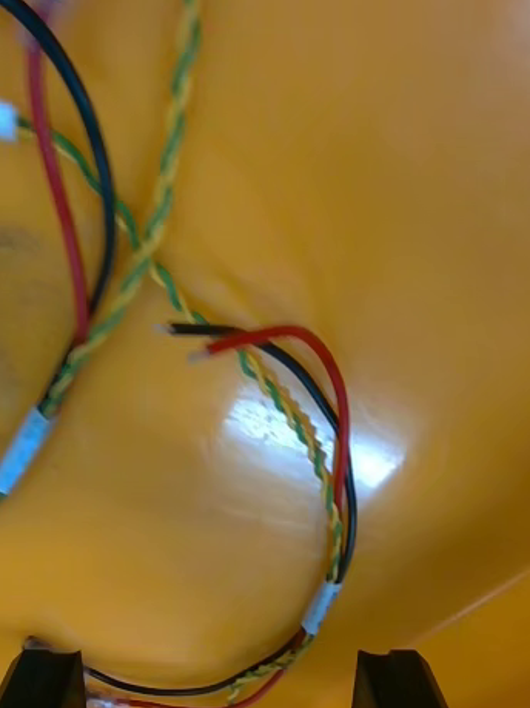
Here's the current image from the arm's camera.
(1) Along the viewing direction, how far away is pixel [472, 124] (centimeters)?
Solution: 8.4 cm
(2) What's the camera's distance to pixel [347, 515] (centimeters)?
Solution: 13.5 cm
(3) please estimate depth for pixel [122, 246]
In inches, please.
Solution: 3.6 in
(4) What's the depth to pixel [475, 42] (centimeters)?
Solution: 7.8 cm
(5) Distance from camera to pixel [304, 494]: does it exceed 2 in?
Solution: Yep
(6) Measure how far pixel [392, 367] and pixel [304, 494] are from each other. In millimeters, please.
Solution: 37 mm
